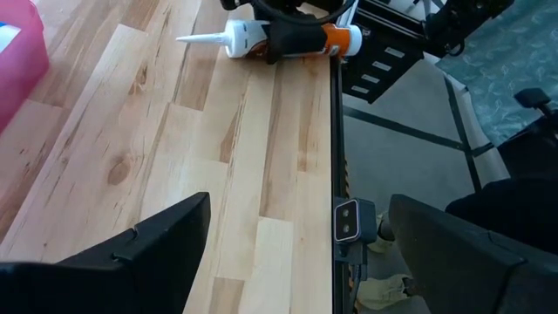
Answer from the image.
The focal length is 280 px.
Verify: TCP axis passes within 50 mm of the cartridge at (246, 37). Return JSON. Answer: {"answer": false}
Verify: TCP axis passes within 50 mm of the black frame rail at (336, 131). Return JSON. Answer: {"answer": false}
Robot, how far forward along the approach axis is the cartridge at (246, 37) from your fingertips, in mm? No need to be exact. Return JSON. Answer: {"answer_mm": 315}
How much more must the gripper move forward for its fingers to be level with the black frame rail at (336, 131), in mm? No need to be exact. Return JSON. Answer: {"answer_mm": 324}
